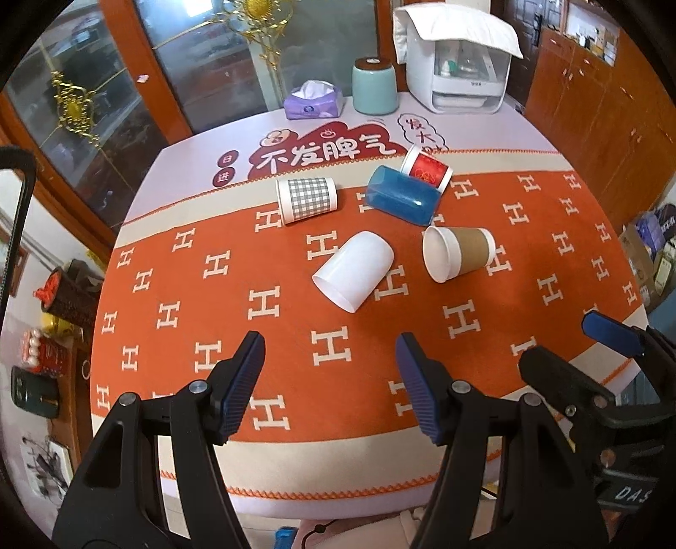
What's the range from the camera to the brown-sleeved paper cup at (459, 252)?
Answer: About 290 mm from the camera.
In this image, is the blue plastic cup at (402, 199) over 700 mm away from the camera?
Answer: No.
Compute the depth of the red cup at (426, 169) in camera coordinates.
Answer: Close to 376 mm.
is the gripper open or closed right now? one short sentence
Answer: The gripper is open, with a wide gap between its fingers.
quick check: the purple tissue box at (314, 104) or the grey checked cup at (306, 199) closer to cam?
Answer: Pretty sure it's the grey checked cup.
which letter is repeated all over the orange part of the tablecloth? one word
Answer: H
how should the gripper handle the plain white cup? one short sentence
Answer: Grip it lightly around its sides so the thin wall doesn't get crushed.
